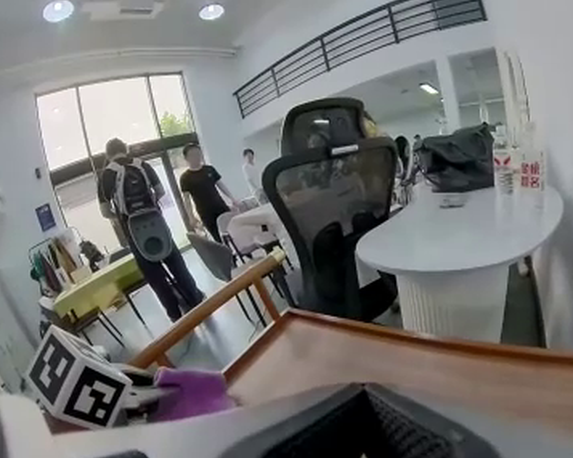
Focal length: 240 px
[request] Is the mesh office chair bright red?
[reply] No, it's black.
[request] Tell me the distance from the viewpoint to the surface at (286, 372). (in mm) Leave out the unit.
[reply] 370
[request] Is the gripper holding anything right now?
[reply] Nothing that can be clearly seen.
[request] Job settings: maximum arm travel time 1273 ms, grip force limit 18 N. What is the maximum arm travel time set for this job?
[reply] The maximum arm travel time is set to 1273 ms.
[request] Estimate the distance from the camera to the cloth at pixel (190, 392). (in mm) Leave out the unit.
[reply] 320
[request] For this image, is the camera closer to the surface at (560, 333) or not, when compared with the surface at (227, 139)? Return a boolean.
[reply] true
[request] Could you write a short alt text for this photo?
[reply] A tilted view of a bright white room with people standing near tall windows, a black mesh office chair and a rounded white table.
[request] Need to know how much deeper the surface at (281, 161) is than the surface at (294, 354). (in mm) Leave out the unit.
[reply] 320
